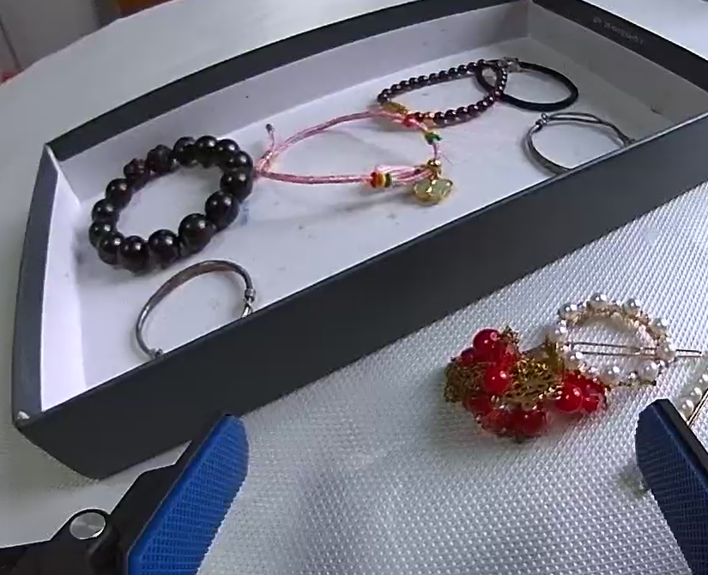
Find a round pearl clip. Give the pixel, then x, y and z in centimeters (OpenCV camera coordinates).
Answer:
[603, 310], at (8.1, 0.8, 15.8)

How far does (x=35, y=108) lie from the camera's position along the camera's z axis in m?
0.389

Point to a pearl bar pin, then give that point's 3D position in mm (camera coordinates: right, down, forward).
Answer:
(703, 387), at (105, 32, 133)

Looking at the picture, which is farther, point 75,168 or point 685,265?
point 75,168

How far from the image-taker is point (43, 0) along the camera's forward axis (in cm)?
96.6

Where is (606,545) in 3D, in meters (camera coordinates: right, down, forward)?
(0.063, 0.069, 0.115)

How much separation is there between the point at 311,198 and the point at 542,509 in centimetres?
15.2

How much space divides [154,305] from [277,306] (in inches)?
3.45

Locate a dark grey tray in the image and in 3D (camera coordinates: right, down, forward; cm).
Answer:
(445, 287), at (2.8, 0.0, 16.0)

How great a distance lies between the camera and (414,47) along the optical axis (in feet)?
0.920

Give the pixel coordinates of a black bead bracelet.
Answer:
(116, 193)

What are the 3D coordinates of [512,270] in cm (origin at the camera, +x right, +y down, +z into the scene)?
(5.3, -0.6, 17.1)

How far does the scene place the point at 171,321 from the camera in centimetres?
19.2

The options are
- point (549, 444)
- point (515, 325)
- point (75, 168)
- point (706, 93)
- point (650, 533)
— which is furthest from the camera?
point (75, 168)

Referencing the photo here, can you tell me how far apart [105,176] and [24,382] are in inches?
5.97

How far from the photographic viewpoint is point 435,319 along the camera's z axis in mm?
171

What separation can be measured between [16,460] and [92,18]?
1.267m

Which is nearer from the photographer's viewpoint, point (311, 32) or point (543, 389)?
point (543, 389)

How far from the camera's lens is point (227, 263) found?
0.201 metres

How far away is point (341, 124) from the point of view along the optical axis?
0.257m

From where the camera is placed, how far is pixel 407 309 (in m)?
0.160
